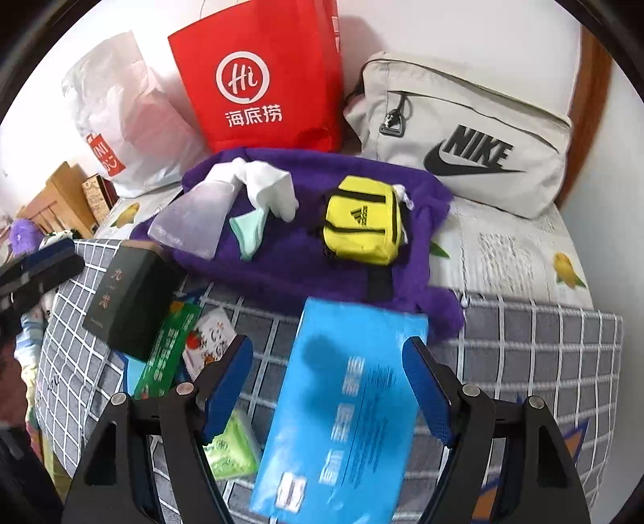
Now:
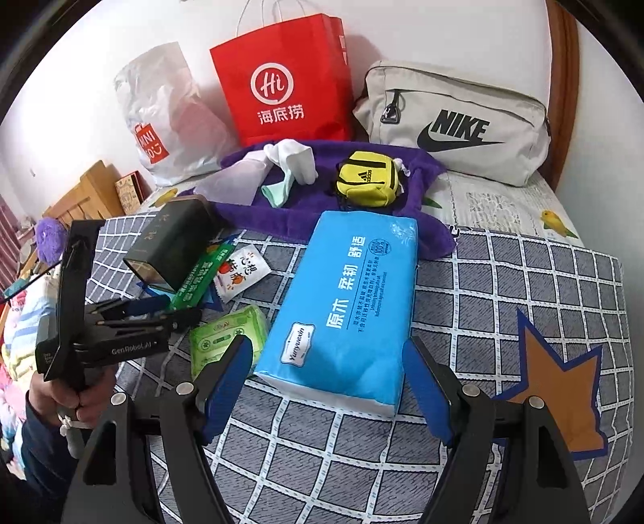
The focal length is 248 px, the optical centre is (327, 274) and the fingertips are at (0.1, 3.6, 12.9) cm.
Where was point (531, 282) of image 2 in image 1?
[536, 362]
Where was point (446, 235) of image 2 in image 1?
[455, 309]
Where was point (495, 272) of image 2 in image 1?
[502, 356]
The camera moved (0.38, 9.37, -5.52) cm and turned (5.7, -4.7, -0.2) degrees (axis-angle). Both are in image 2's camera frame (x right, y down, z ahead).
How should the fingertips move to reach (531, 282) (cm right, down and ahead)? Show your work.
Match in image 1: (536, 362)
Lens distortion: too large to triangulate
Depth ≈ 19.4 cm
Right of the camera ≈ 21.4 cm
Down from the camera ≈ 0.9 cm
From the fingertips = (right, down, depth) − fingertips = (21.4, 0.9, 19.4) − (0.1, 3.6, 12.9) = (21.3, -2.7, 6.5) cm
Would closing now pinch that exact spot? no
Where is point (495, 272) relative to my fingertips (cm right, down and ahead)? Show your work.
Match in image 1: (502, 356)
Lens distortion: too large to triangulate
Depth ≈ 20.9 cm
Right of the camera ≈ 17.0 cm
Down from the camera ≈ -0.2 cm
From the fingertips = (right, down, depth) − fingertips = (17.0, -0.2, 20.9) − (0.1, 3.6, 12.9) = (16.9, -3.8, 8.0) cm
Would closing now pinch that exact spot? no
